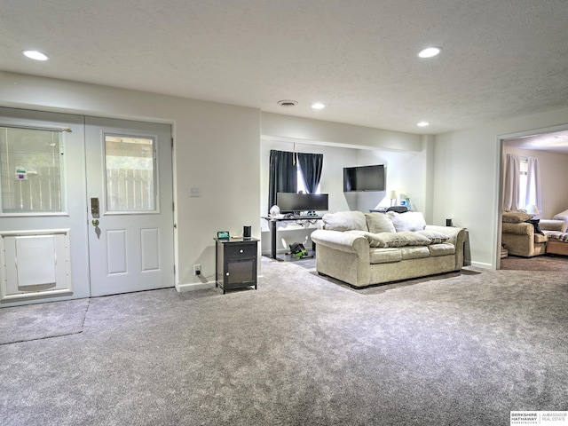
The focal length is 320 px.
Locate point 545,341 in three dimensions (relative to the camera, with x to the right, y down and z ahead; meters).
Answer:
(2.14, 1.05, 2.60)

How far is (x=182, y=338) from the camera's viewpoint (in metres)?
2.64

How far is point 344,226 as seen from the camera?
15.2 feet

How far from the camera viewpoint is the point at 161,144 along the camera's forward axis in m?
3.94

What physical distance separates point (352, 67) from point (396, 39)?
565 mm

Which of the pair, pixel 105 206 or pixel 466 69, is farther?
pixel 105 206

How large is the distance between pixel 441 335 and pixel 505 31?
7.79 feet

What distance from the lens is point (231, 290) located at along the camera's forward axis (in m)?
3.96

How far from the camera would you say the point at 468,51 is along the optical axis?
8.42 feet

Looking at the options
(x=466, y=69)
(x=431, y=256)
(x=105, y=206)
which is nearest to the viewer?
(x=466, y=69)

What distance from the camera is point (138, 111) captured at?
3.60 m

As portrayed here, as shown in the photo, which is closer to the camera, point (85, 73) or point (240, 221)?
point (85, 73)

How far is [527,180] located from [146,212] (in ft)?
28.0

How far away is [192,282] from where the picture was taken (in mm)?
4008

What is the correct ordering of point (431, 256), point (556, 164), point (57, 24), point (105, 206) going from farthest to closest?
point (556, 164) → point (431, 256) → point (105, 206) → point (57, 24)

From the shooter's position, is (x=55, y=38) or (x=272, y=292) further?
(x=272, y=292)

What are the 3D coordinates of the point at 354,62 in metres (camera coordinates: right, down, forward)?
(0.62, -1.32, 2.80)

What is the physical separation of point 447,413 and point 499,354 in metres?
0.96

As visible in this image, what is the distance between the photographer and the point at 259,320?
9.92 ft

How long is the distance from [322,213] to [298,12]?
5.44 metres

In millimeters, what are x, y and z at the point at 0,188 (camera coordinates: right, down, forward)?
(-2887, -249, 3242)

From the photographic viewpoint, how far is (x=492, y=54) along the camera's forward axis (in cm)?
262

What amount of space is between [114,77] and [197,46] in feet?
4.01
